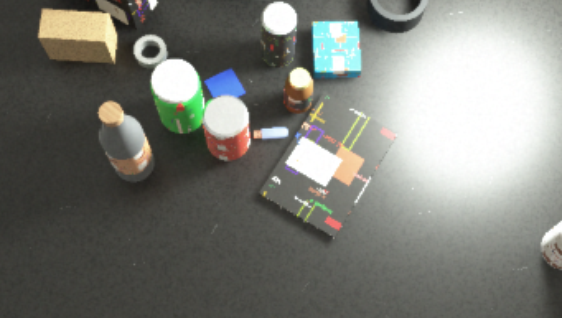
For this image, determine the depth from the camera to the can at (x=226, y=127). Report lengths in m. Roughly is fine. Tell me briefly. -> The depth of the can at (x=226, y=127) is 1.4 metres.
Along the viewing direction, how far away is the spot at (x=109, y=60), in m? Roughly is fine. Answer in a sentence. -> Measured from the camera, the spot at (x=109, y=60) is 1.5 metres away.
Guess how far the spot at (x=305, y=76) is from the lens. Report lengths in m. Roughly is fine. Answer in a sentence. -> From the lens, the spot at (x=305, y=76) is about 1.4 metres away.
